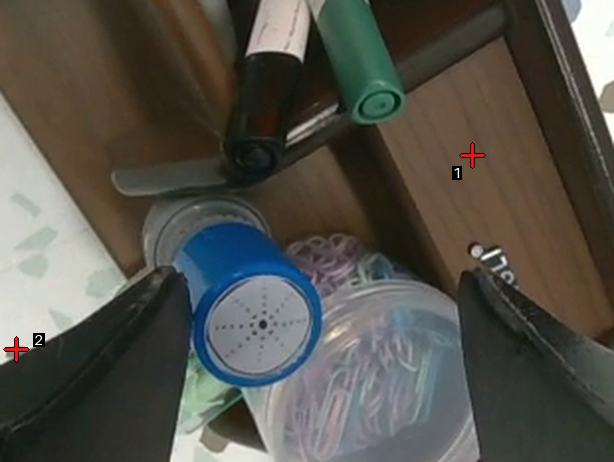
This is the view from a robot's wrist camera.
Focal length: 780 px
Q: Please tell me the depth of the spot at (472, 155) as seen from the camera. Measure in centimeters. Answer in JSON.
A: {"value_cm": 18.8}
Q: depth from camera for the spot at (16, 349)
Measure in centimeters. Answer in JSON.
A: {"value_cm": 29.4}
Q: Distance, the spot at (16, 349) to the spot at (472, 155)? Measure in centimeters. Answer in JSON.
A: {"value_cm": 19.2}
